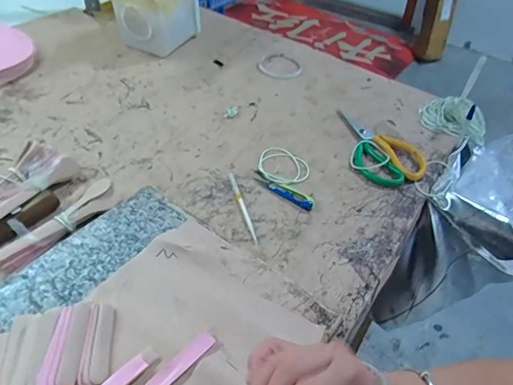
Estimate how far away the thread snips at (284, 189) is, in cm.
60.7
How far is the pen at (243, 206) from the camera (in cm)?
58.3
